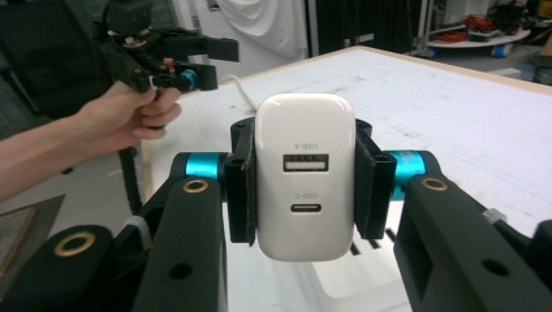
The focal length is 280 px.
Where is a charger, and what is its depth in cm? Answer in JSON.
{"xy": [305, 130], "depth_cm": 9.4}
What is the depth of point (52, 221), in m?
1.32
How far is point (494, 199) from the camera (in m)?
0.24
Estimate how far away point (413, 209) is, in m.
0.07
